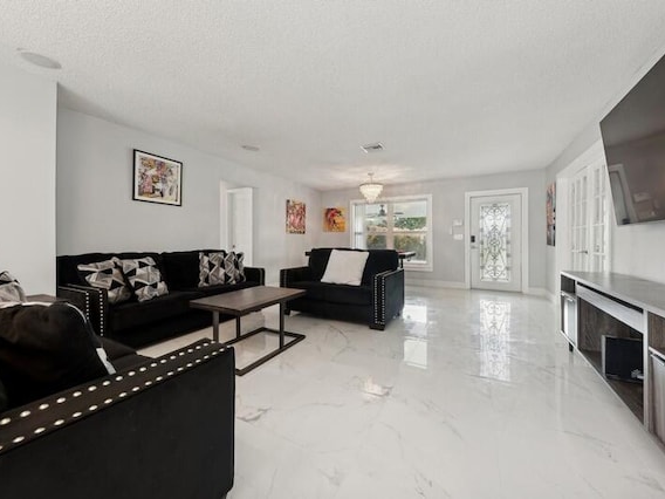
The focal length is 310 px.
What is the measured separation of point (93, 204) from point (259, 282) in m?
1.95

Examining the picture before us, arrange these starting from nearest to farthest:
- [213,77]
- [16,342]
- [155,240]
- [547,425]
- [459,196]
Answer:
[16,342], [547,425], [213,77], [155,240], [459,196]

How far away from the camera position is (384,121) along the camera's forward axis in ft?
10.4

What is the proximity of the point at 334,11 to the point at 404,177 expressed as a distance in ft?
14.4

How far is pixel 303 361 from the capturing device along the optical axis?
2455mm

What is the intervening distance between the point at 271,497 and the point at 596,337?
2.37 metres

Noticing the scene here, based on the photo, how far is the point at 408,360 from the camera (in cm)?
249

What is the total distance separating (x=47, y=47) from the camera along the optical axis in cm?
201

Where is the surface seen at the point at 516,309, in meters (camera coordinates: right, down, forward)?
(2.51, 0.82, 4.23)

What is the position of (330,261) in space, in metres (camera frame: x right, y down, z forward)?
(-0.02, 0.16, 4.01)

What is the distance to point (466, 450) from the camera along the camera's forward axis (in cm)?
145

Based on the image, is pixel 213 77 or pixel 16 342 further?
pixel 213 77

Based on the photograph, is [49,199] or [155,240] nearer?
[49,199]

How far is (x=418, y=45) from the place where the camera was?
1.96 meters

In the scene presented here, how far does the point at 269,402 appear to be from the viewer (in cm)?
186

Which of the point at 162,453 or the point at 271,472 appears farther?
the point at 271,472

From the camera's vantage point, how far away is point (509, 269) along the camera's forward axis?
565 cm

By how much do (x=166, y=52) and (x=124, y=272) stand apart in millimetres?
1886

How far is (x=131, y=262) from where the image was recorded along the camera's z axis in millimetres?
2923

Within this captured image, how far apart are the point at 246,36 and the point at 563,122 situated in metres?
3.23

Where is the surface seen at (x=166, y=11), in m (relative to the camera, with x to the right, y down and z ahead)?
(-0.91, -1.31, 1.69)

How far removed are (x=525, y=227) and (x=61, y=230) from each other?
21.3 feet

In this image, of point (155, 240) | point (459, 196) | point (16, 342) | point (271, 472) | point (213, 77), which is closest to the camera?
point (16, 342)
